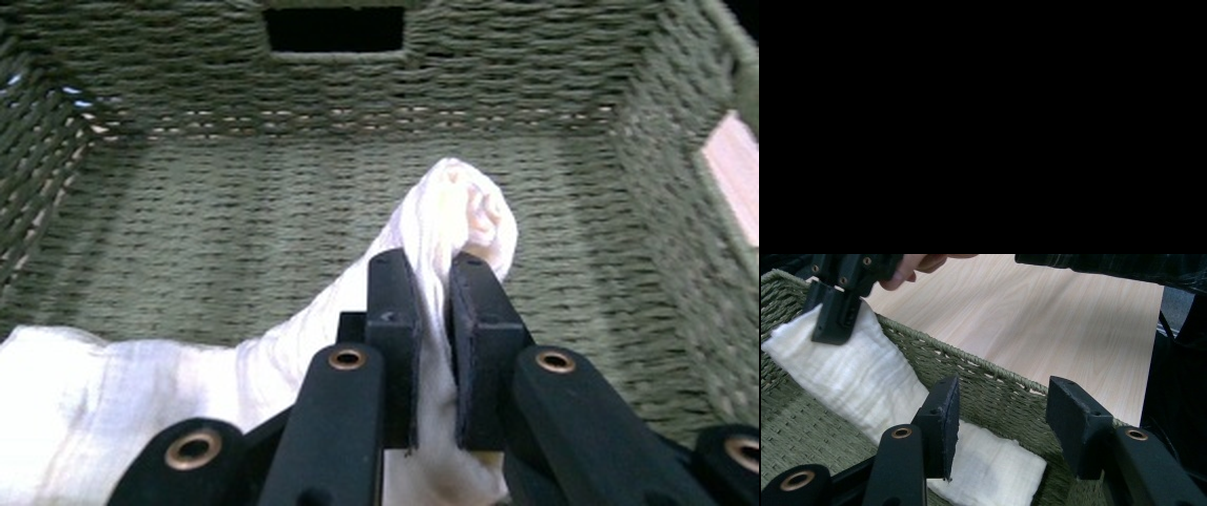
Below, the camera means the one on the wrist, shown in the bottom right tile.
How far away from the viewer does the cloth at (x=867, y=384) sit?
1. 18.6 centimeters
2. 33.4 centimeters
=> 1.
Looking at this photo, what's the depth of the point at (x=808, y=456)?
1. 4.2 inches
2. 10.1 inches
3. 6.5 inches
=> 2.
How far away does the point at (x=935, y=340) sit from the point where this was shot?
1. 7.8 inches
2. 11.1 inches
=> 1.
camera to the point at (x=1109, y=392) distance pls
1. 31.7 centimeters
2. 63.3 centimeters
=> 1.
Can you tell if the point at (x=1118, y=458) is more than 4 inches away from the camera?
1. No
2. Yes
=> 1.
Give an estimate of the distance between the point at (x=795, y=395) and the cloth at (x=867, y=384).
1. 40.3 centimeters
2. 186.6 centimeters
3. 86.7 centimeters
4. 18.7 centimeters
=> 4.
